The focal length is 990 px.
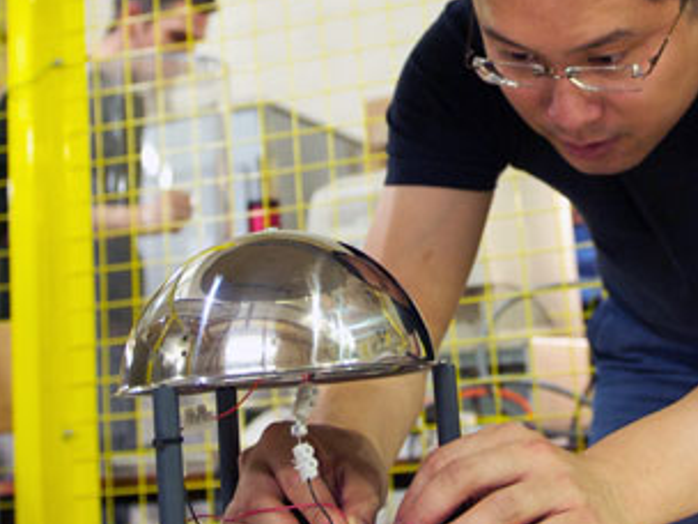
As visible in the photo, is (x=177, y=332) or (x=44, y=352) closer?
(x=177, y=332)

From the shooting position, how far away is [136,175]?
212cm

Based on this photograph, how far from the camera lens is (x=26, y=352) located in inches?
69.2

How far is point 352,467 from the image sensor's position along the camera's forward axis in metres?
0.81

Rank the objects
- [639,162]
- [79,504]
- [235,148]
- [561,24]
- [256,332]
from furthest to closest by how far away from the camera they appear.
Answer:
1. [235,148]
2. [79,504]
3. [639,162]
4. [561,24]
5. [256,332]

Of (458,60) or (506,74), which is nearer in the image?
(506,74)

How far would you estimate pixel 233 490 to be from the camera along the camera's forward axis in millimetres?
775

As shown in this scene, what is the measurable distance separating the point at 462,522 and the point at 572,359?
62.8 inches

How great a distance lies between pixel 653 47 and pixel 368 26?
3.28m

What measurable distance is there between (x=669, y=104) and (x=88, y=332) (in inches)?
45.5

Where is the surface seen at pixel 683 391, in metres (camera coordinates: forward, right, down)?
(1.31, 0.45, 0.18)

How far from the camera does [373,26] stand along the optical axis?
398 cm

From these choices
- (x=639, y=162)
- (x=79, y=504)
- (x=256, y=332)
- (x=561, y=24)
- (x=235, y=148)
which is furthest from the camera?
(x=235, y=148)

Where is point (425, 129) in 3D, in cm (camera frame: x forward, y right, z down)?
(121, 9, -16)

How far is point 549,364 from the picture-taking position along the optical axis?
2069 millimetres

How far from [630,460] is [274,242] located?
0.28 metres

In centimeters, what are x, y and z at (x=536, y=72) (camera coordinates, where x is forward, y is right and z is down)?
(87, 17, -17)

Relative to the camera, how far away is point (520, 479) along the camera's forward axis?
0.60 metres

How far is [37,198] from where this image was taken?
1.79 m

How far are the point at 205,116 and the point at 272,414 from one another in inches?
24.8

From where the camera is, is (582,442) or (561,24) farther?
(582,442)

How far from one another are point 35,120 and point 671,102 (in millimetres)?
1214

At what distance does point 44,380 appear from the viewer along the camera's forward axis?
1.76 m
